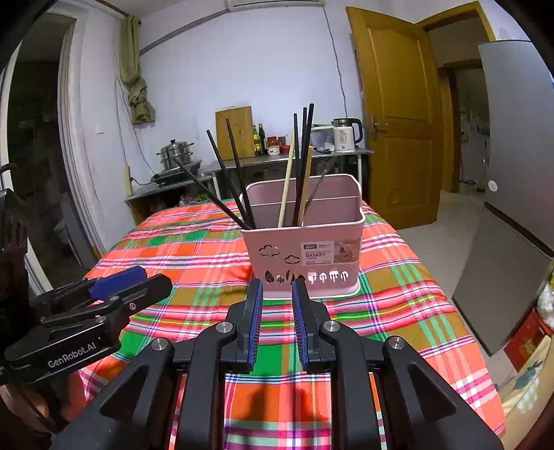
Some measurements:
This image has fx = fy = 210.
What depth does the camera see the basket near column 305, row 256 at? If it isn't there, say 'N/A'.
It's 0.25 m away.

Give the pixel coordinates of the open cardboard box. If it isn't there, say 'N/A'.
N/A

Estimate the true distance between the surface at column 123, row 249 and the surface at column 371, row 161.
I'd say 1.56 m.

